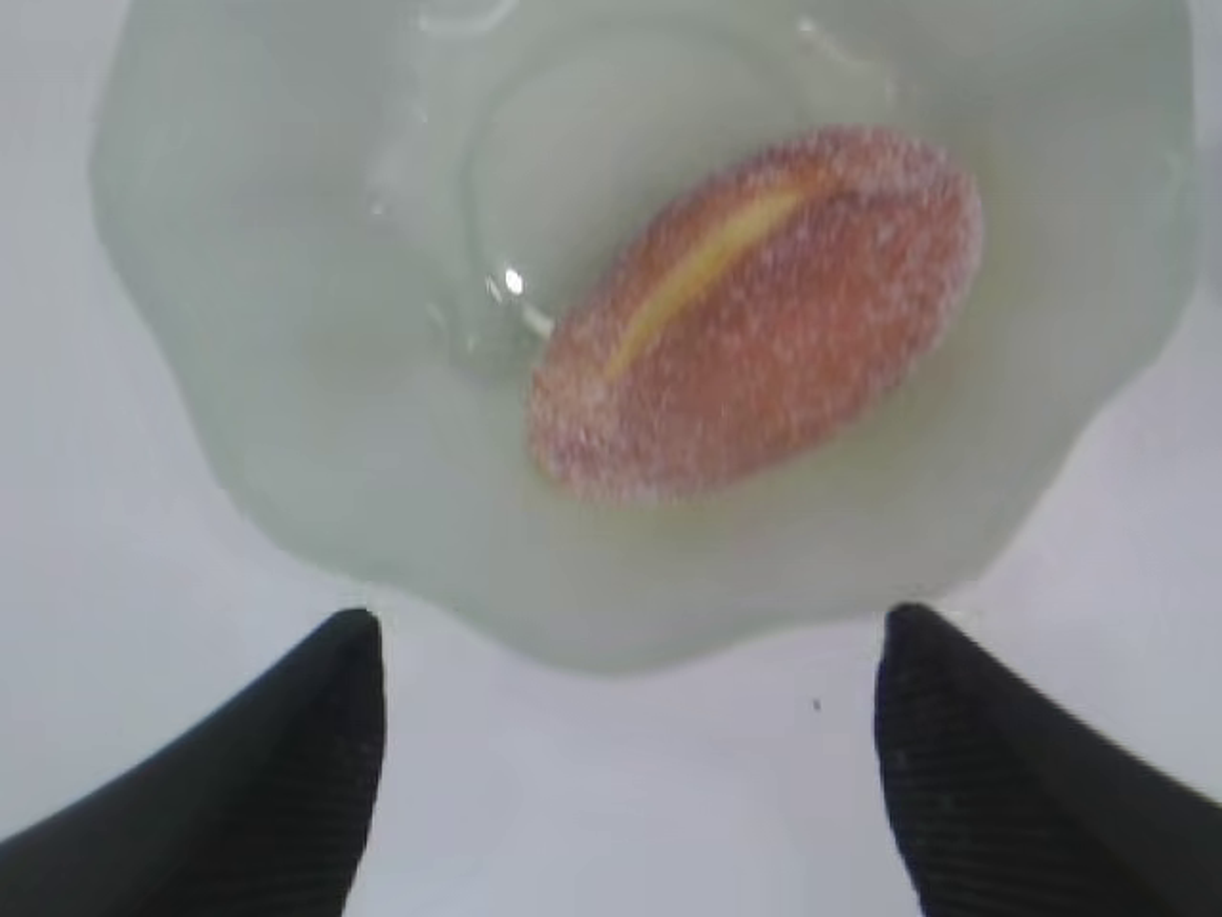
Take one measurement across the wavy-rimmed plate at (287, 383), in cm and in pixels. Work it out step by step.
Real size ~ 25.8 cm
Edges: (155, 337), (1167, 337)
Size in the image = 1167 - 155 = 1012 px
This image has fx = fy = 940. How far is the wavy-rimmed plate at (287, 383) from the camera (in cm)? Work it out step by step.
Depth = focal length * real size / size in the image = 940 * 25.8 / 1012 = 24.0 cm
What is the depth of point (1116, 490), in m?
0.24
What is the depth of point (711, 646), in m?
0.25
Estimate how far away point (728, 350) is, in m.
0.18
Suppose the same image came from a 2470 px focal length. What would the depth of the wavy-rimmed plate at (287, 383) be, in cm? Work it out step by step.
Depth = focal length * real size / size in the image = 2470 * 25.8 / 1012 = 63.0 cm
